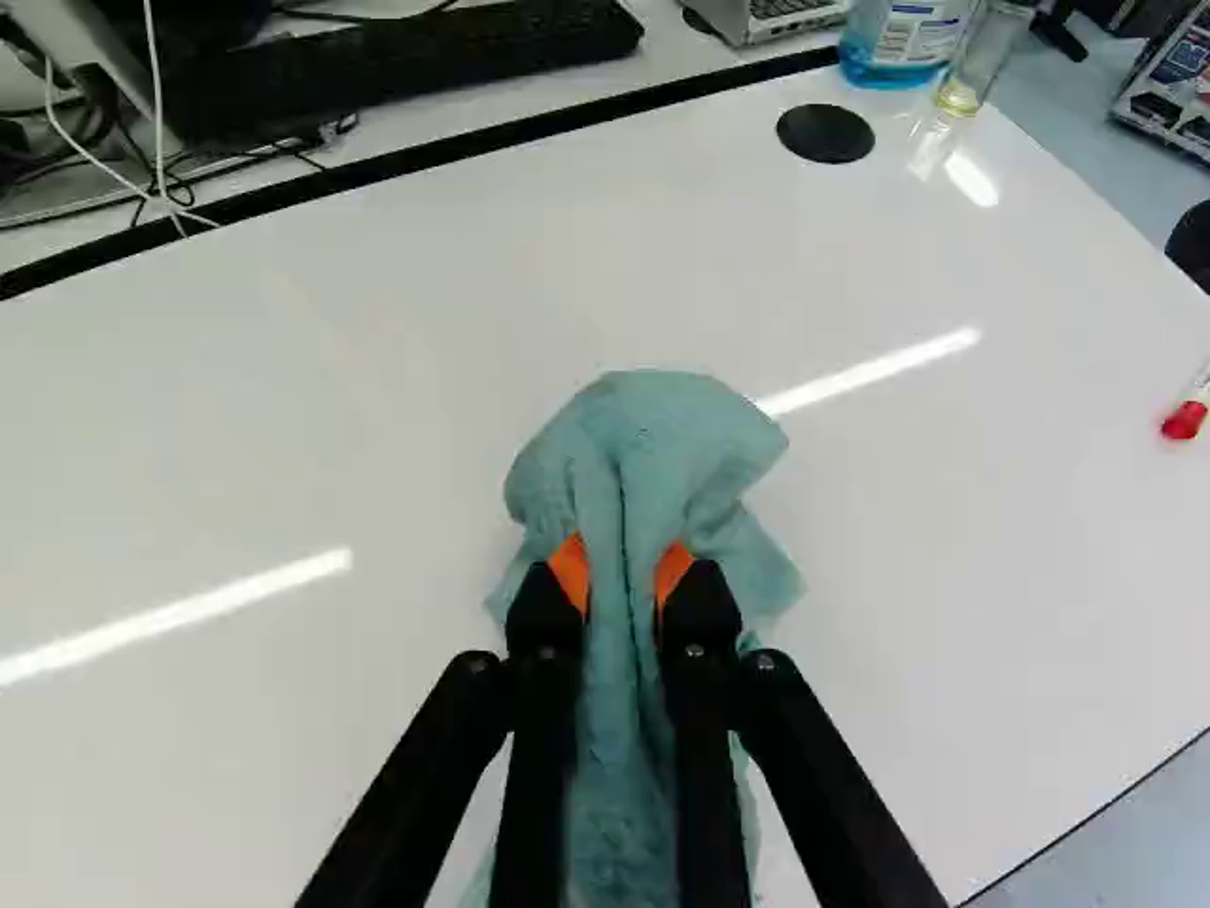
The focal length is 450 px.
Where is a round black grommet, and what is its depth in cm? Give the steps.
Position in the image: (825, 133)
Edges: (777, 134), (872, 134)
Apparent size = 872 - 777 = 95 px
True size ≈ 9.0 cm
Distance = focal length * true size / apparent size = 450 * 9.0 / 95 = 42.6 cm
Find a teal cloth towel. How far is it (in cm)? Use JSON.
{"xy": [645, 464], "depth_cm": 14.1}
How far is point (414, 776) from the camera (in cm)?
9.5
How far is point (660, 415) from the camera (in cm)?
15.1
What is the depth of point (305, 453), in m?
0.290
